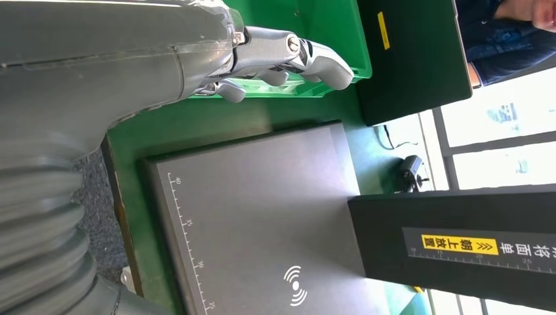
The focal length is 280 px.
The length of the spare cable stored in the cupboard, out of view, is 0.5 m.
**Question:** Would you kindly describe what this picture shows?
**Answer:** A grey robotic arm with metallic fingers reaches over a work area with a flat grey panel marked with a scale, a green plastic bin and black equipment, while part of a person and some windows can be seen at the right.

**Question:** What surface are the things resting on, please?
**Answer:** They are resting on a green tabletop.

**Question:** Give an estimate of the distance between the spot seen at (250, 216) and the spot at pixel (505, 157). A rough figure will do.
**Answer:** 2.96m

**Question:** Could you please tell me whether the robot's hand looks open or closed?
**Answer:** The hand is only partly in view, so I can't tell for certain whether it is open or closed.

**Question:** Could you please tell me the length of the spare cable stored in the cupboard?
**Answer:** It is 0.5 m.

